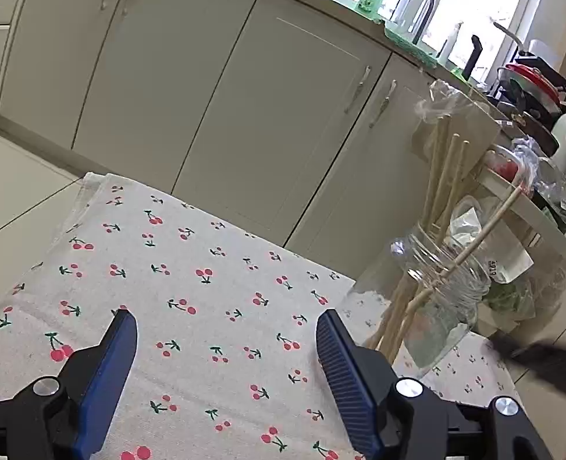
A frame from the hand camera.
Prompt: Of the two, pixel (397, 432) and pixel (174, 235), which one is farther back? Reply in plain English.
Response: pixel (174, 235)

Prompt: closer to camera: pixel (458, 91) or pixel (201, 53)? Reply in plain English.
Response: Going with pixel (458, 91).

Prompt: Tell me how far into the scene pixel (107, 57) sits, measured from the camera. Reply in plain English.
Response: About 0.884 meters from the camera.

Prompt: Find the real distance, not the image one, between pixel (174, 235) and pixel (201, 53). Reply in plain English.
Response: Best guess: 0.774 meters.

